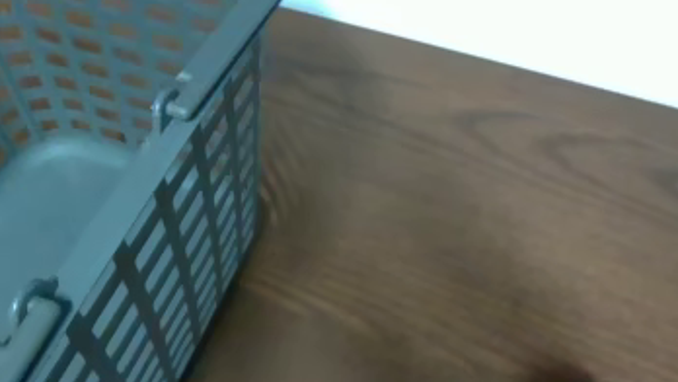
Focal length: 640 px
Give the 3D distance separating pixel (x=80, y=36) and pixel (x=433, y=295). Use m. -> 0.336 metres
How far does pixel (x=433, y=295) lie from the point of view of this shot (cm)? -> 52.1 centimetres
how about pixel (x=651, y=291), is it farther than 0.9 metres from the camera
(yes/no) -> no
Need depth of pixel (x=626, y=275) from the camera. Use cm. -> 53.3 centimetres
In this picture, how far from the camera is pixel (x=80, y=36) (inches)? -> 18.4 inches
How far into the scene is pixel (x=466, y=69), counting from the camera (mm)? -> 683 millimetres
